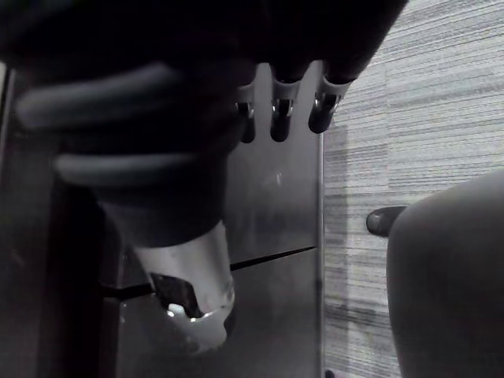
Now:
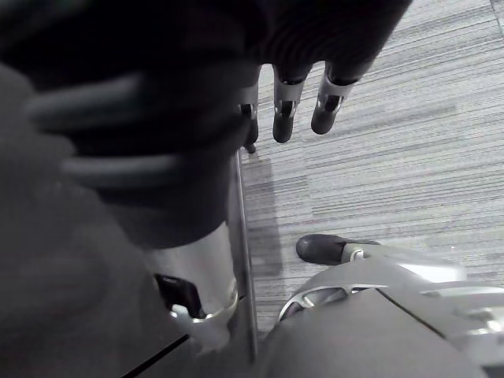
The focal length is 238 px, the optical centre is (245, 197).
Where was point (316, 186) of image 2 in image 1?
[397, 156]
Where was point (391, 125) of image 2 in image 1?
[500, 91]
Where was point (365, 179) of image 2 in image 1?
[458, 152]
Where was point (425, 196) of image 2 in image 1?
out of view
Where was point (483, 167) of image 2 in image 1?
out of view
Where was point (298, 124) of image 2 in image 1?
[383, 89]
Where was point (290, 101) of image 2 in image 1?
on the gripper
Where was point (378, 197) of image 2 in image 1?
[472, 172]
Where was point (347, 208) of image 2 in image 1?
[431, 182]
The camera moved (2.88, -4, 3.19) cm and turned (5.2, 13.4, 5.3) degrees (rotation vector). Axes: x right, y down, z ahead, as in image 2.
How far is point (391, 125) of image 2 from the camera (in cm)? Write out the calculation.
Match in image 1: (500, 91)
Lens distortion: too large to triangulate
Depth ~ 59.3 cm
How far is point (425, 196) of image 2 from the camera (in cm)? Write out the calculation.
Match in image 1: out of view, so can't triangulate
Depth ~ 54.1 cm
